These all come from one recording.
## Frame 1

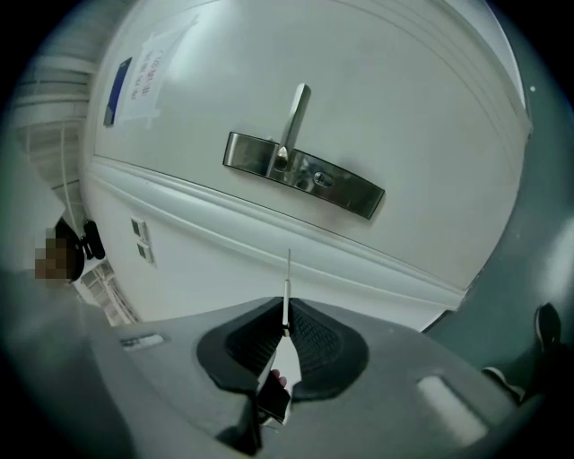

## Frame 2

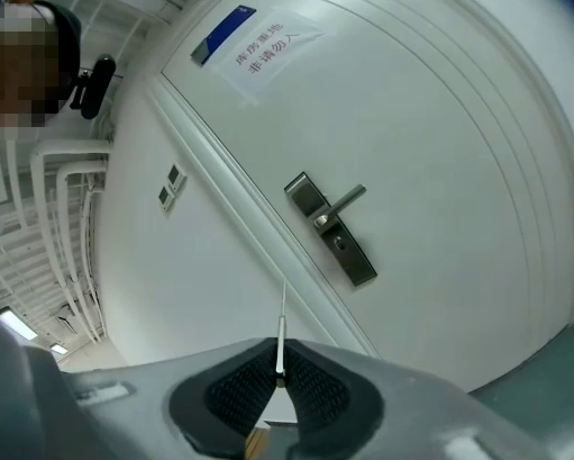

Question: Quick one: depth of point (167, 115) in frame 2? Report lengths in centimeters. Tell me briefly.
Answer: Around 52.5 cm.

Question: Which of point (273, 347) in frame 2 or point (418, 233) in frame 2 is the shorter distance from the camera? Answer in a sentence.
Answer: Point (273, 347) in frame 2 is nearer.

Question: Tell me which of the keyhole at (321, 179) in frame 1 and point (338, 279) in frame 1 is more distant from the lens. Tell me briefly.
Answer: Farther: point (338, 279) in frame 1

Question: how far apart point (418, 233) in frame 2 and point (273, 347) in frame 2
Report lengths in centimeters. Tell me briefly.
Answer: About 42.9 cm, straight-line.

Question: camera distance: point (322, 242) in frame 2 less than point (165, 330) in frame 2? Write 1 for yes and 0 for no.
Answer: 1

